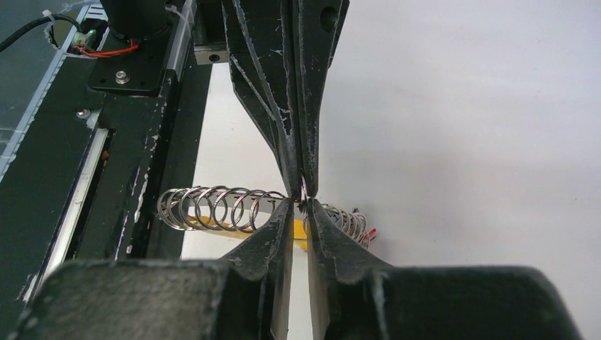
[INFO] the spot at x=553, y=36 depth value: 48 cm
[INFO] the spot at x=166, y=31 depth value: 36 cm
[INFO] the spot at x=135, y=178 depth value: 28 cm
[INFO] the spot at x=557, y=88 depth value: 42 cm
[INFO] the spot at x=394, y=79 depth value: 39 cm
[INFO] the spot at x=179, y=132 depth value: 32 cm
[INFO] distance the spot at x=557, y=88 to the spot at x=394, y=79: 24 cm
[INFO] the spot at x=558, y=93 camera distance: 41 cm
